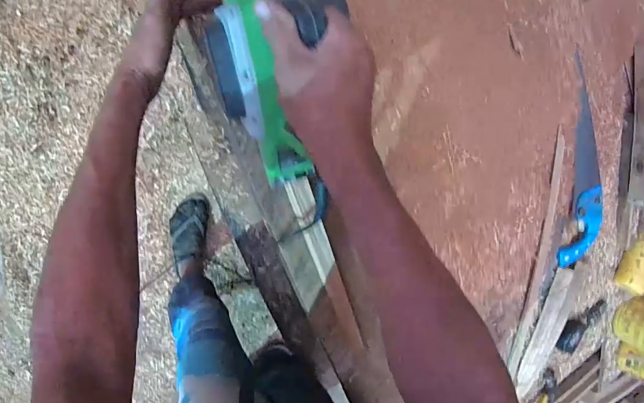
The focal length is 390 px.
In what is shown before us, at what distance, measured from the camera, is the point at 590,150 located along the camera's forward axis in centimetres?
60.2

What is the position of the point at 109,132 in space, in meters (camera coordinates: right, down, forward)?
(-0.181, -0.062, 0.291)

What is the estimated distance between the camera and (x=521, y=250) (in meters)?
0.64

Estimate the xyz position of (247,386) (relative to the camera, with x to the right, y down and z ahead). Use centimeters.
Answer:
(-12.7, 30.0, 57.5)

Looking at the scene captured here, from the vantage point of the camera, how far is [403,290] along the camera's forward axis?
29.0 centimetres

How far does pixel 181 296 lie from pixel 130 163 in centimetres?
58.3

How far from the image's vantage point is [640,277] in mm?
655

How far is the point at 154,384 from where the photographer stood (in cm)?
113.0

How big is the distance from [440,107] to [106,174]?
45.4 cm

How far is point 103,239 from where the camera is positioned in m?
0.27

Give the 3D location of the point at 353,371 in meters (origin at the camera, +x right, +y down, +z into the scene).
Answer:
(0.048, 0.264, 0.560)

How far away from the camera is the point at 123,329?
0.851ft

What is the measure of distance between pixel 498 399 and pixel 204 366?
50.1 cm

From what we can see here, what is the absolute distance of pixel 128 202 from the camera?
1.008 feet

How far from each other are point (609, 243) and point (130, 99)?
2.964 ft

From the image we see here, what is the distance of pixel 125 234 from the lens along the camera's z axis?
0.29m

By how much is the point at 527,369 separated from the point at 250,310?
869mm
